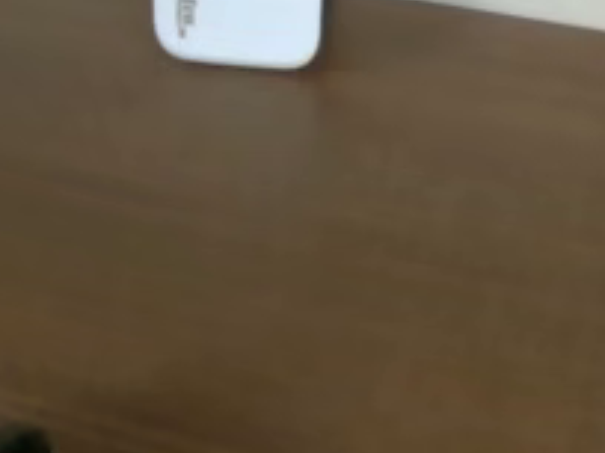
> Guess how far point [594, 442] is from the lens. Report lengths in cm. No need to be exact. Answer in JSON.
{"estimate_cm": 32}
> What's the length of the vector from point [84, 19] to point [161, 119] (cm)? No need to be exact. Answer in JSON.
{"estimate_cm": 14}
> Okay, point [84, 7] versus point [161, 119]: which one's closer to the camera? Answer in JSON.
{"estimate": "point [161, 119]"}
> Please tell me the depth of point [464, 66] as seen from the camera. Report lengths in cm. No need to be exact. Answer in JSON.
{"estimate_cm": 56}
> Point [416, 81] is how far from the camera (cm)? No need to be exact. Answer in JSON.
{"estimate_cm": 54}
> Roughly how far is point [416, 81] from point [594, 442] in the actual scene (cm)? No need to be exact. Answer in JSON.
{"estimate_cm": 27}
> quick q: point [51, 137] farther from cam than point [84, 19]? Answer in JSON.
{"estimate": false}
